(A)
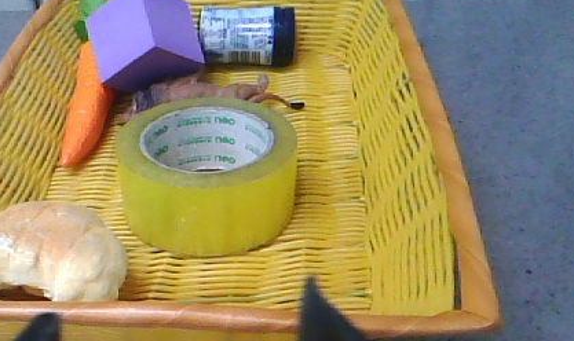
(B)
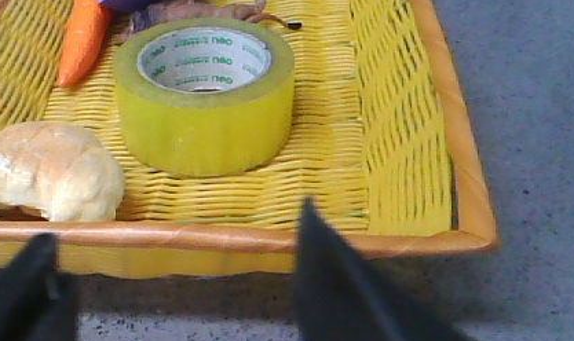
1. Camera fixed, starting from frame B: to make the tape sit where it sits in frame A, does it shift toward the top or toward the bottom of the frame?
toward the bottom
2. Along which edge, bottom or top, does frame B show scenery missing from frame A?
bottom
